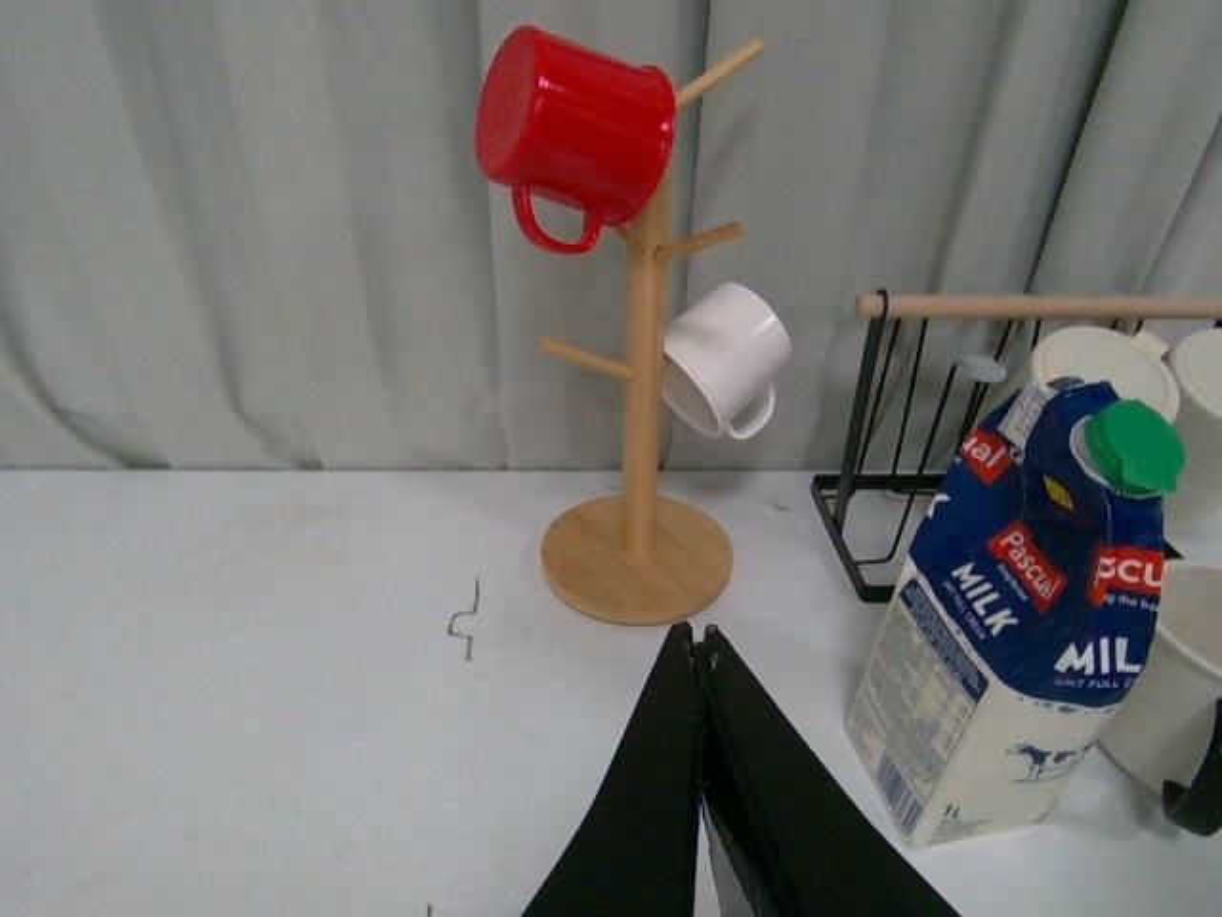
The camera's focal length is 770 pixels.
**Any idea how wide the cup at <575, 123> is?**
Approx. 8.9 cm

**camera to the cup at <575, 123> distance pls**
Approx. 32.2 cm

